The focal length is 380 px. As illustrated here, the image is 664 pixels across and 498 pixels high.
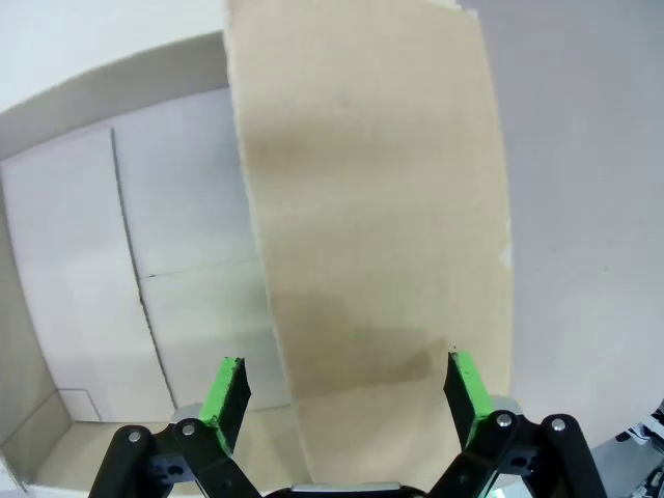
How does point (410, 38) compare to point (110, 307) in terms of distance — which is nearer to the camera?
point (410, 38)

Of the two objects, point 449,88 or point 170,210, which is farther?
point 170,210

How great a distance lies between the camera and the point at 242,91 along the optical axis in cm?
10.7

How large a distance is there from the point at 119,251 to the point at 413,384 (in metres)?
0.223

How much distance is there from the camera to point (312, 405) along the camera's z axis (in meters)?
0.132

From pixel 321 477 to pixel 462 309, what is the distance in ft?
0.311

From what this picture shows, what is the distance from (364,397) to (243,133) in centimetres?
10.7

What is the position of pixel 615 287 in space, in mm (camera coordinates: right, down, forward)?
(289, 32, 309)

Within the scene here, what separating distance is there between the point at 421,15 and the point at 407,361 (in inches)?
5.71

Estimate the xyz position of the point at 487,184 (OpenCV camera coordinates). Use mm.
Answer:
(69, -33, 157)

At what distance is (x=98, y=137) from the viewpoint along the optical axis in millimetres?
229

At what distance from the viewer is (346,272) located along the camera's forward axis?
0.131m

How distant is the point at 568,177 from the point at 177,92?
0.313 metres

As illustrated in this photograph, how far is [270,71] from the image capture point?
0.110 meters

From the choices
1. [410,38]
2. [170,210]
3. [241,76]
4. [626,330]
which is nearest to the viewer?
[241,76]

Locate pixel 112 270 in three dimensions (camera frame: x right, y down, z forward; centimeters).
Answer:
(-16.7, 1.0, 25.1)

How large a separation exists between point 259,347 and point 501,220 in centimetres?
19.4

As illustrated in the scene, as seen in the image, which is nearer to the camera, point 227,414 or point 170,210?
point 227,414

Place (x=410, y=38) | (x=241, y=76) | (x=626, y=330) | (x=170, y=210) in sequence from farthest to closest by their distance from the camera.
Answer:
(x=626, y=330), (x=170, y=210), (x=410, y=38), (x=241, y=76)

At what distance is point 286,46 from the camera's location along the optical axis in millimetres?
111

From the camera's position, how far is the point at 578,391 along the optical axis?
0.331m

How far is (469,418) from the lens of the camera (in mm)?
105

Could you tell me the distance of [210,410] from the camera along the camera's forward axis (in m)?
0.105
